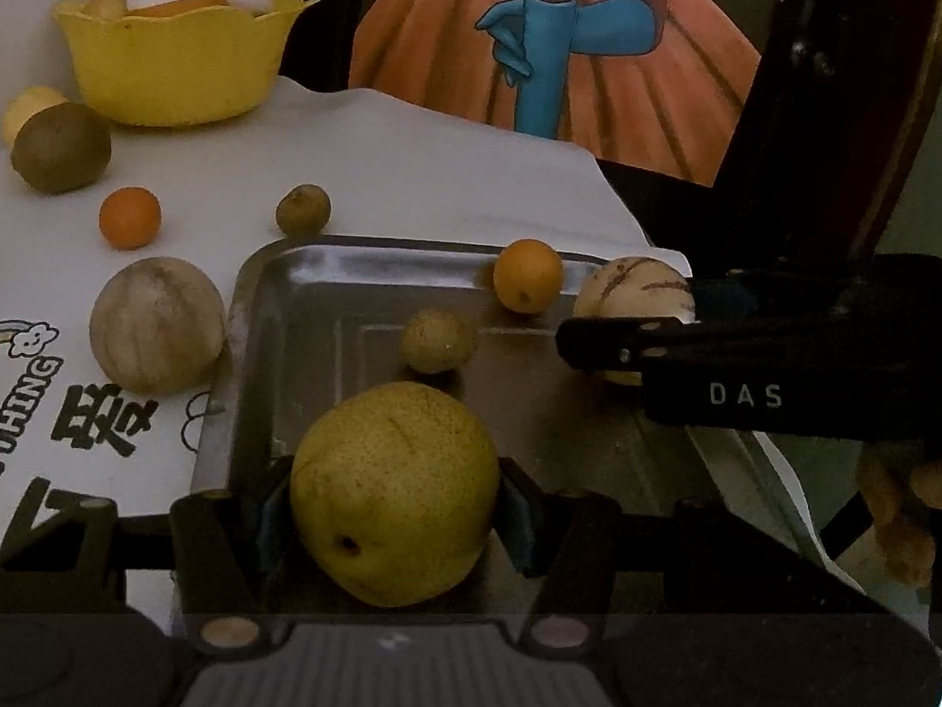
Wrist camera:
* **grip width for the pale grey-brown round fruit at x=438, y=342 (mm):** 29
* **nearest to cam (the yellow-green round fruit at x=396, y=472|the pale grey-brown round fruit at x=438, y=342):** yellow-green round fruit
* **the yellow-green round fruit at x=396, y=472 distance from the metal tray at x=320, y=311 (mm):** 135
